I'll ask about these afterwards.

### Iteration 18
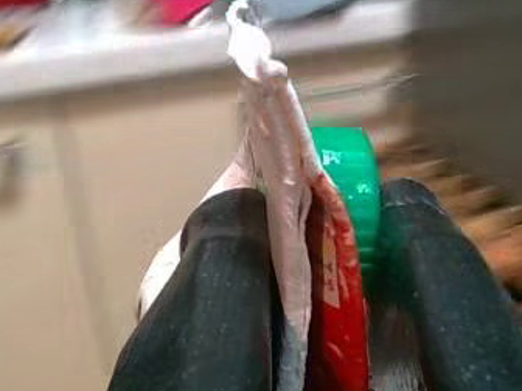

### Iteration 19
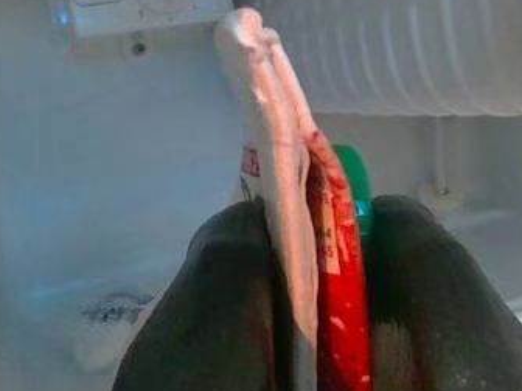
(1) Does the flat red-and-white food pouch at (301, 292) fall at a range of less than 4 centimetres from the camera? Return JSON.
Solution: {"estimate": false}
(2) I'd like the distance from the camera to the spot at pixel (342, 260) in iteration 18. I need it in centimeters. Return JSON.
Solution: {"estimate_cm": 7.4}
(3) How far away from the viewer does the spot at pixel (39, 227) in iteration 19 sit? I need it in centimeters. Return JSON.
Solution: {"estimate_cm": 35.9}
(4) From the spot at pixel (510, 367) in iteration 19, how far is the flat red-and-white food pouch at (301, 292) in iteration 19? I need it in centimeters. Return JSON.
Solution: {"estimate_cm": 2.2}
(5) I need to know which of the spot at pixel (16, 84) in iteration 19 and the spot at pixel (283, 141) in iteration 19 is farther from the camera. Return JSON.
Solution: {"estimate": "spot at pixel (16, 84) in iteration 19"}
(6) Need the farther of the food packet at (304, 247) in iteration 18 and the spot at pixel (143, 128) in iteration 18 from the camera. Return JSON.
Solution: {"estimate": "spot at pixel (143, 128) in iteration 18"}
